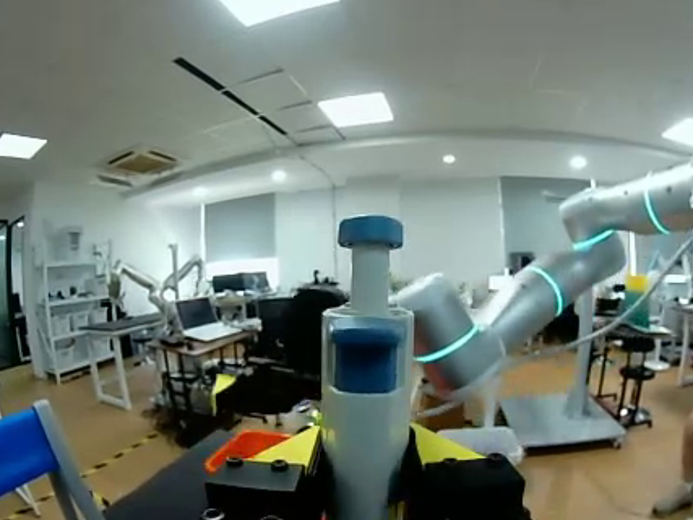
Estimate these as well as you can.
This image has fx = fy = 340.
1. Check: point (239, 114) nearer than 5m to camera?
yes
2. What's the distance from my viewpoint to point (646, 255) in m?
4.16m
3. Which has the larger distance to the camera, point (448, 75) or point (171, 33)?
point (448, 75)
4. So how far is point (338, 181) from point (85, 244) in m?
4.03m
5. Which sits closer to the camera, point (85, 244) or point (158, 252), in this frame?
point (85, 244)
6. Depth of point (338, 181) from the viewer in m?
5.48m
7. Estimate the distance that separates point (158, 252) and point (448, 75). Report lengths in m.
5.25m
